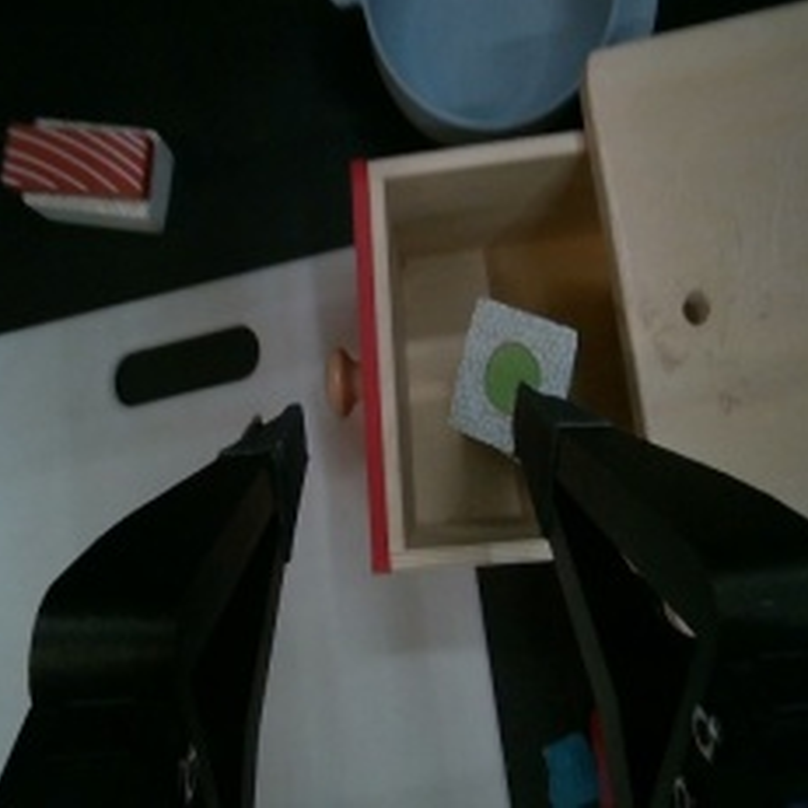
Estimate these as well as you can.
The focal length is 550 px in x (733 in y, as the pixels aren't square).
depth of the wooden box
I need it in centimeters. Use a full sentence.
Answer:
The camera is separated from the wooden box by 19.1 centimeters.
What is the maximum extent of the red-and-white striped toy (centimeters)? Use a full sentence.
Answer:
A ruler laid along the red-and-white striped toy would read about 9.4 centimeters.
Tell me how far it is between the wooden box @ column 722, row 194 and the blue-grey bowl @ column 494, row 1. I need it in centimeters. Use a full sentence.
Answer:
Measured point to point, the wooden box and the blue-grey bowl are 18.9 centimeters apart.
